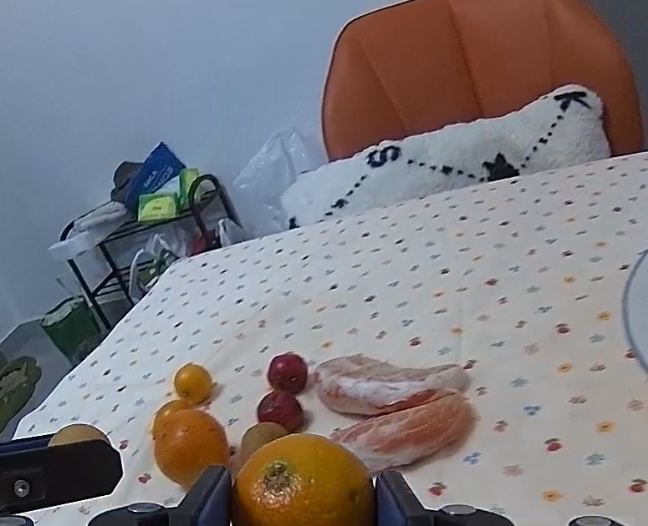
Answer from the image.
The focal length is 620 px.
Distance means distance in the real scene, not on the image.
Q1. Point column 413, row 422 from point column 14, row 164, distance?
A1. Around 2.52 m, point to point.

Q2. Estimate the camera's range to point column 151, row 140.
A2. It's roughly 2.17 m from the lens.

Q3. In this image, which is closer: point column 170, row 134 or point column 641, row 204?
A3. The nearer one is point column 641, row 204.

